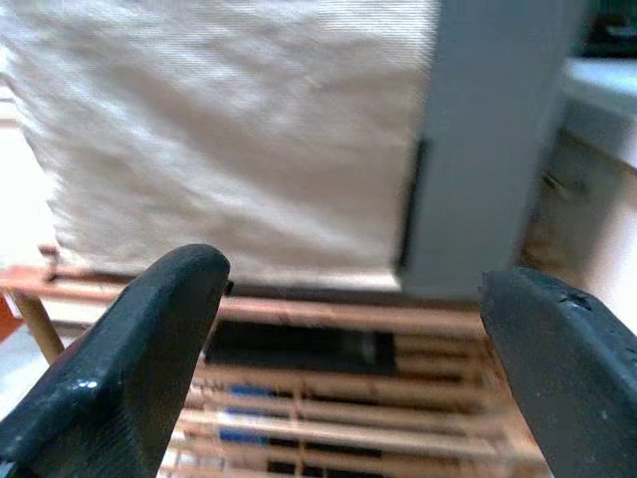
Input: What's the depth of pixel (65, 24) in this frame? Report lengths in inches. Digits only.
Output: 11.7
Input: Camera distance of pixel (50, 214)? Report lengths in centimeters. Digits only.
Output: 38.5
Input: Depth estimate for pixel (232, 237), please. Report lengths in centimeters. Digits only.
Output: 35.4
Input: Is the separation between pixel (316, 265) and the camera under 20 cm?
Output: No
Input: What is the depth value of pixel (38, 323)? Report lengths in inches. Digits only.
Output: 17.5
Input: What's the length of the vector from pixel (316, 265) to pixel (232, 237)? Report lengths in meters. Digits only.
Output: 0.078
